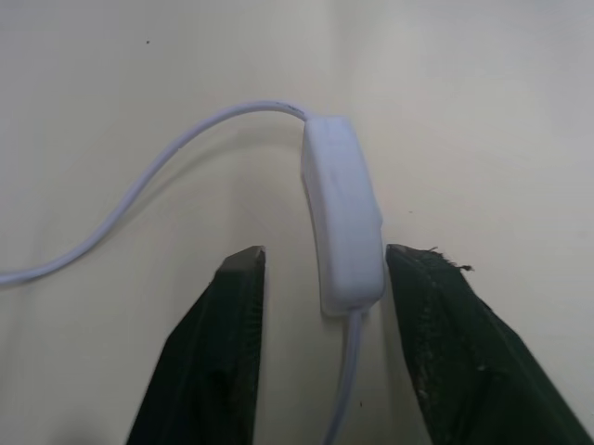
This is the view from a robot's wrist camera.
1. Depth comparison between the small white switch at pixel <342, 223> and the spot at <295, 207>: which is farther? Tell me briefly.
Farther: the spot at <295, 207>
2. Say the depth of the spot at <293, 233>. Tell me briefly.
4.8 inches from the camera.
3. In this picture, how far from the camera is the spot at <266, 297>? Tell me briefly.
Depth: 4.4 inches.
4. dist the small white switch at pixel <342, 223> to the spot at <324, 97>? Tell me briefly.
About 2.9 inches.
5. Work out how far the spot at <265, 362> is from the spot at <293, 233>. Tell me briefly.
My estimate is 1.6 inches.
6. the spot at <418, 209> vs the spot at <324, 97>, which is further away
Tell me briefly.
Looks like the spot at <324, 97>.
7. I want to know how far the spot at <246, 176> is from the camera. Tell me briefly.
Somewhere near 5.3 inches.
